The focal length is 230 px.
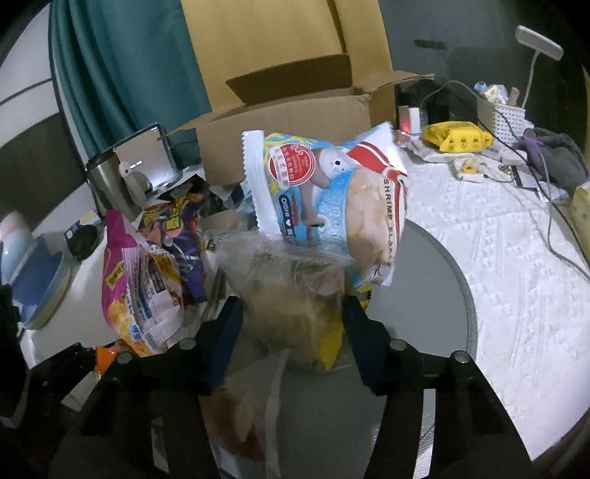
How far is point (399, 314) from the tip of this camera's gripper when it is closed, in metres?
0.081

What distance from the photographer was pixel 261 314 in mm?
115

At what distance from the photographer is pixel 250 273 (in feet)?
0.363

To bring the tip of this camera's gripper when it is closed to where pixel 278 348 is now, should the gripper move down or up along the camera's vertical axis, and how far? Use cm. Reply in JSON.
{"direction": "down", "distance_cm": 2.5}

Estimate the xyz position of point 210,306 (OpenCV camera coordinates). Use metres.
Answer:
(-0.068, 0.053, 0.175)

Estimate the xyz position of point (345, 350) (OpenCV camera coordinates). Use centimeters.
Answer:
(3.5, 7.2, 13.7)

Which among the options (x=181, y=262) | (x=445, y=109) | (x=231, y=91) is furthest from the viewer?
(x=231, y=91)

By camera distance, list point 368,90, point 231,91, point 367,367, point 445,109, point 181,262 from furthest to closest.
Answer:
point 231,91 > point 445,109 > point 368,90 > point 181,262 > point 367,367

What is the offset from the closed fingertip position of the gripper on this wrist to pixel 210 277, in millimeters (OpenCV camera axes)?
(-71, -6, 56)

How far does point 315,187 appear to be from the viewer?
9.9 centimetres

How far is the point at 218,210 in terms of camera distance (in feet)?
0.985

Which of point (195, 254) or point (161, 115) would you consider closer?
point (195, 254)

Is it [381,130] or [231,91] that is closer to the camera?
[381,130]

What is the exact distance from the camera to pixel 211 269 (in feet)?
0.623

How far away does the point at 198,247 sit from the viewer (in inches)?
6.95

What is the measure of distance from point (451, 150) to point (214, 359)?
0.414 metres

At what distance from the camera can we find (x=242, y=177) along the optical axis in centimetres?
34.0

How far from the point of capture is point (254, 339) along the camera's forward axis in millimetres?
154

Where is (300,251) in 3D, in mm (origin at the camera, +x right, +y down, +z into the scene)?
(4, 4, 102)

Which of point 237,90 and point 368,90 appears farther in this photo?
point 237,90

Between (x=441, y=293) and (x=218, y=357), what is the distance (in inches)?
6.43

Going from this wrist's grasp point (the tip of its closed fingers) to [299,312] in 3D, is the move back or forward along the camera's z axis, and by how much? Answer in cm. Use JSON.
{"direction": "back", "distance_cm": 2.4}

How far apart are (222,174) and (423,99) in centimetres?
44.6

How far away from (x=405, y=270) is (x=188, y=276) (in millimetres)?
178

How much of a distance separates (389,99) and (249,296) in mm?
521

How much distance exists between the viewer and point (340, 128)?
0.902 feet

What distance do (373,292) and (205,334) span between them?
132 mm
